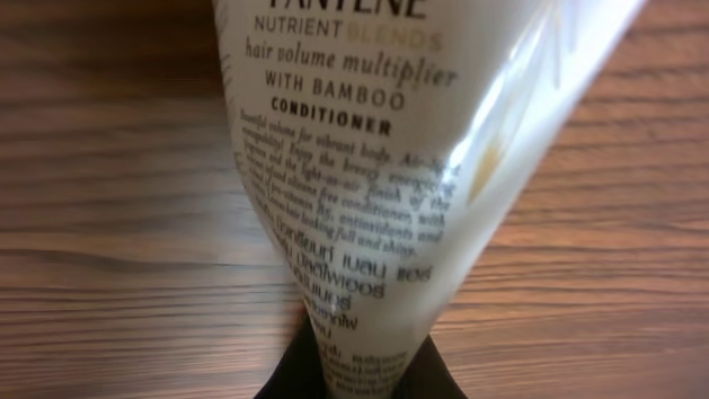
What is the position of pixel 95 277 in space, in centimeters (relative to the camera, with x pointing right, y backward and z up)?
(-7.8, -11.0, -2.4)

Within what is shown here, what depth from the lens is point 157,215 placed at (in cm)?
10.1

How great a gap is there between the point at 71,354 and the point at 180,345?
1.43 inches

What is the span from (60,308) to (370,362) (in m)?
0.110

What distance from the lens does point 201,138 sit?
9.0 cm

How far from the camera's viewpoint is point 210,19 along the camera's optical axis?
0.250 ft

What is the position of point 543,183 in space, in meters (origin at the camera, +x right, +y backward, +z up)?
(0.060, -0.115, 0.005)

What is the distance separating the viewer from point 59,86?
7.9cm

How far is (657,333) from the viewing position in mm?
184

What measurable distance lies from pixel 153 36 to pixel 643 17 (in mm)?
115

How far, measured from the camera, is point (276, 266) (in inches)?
4.67

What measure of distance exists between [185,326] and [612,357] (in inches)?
8.32

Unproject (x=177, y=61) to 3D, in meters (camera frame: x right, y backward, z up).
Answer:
(-0.039, -0.080, 0.030)

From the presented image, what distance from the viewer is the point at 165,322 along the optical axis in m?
0.126

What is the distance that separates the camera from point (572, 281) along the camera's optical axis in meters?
0.148

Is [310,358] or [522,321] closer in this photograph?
[310,358]

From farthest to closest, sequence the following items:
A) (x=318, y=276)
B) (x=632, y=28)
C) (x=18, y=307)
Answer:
(x=18, y=307) → (x=632, y=28) → (x=318, y=276)

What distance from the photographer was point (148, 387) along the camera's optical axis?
5.71 inches

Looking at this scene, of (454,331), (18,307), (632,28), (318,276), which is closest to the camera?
(318,276)

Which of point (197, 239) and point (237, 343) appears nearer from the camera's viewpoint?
point (197, 239)

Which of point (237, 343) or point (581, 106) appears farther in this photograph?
point (237, 343)

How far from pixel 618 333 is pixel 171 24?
8.74 inches

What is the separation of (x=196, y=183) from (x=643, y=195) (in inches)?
5.72
